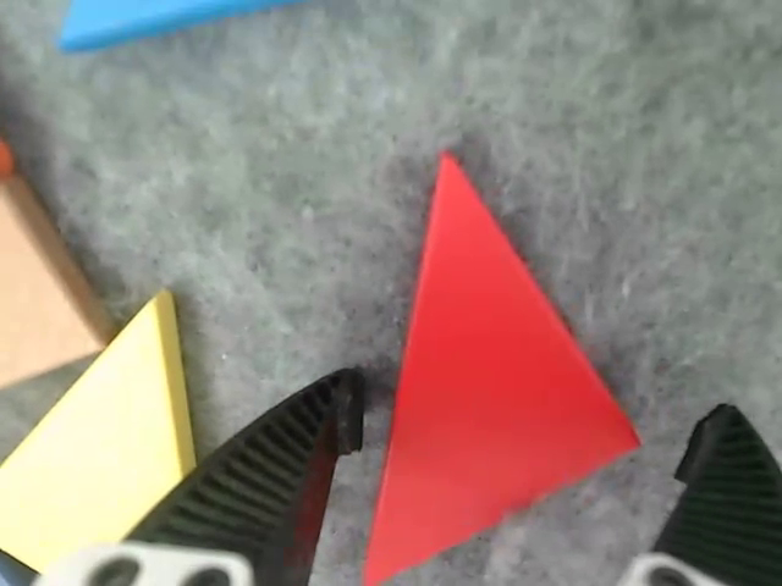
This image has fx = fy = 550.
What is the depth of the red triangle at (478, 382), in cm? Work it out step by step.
Actual size ≈ 4.3 cm
Edges: (402, 368), (619, 409)
Size in pixels = √((619 − 402)² + (409 − 368)²) = 221 px
Distance from the camera = focal length × actual size / size in pixels = 550 × 4.3 / 221 = 10.7 cm
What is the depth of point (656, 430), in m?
0.118
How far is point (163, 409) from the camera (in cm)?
11.0
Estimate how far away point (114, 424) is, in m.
0.112
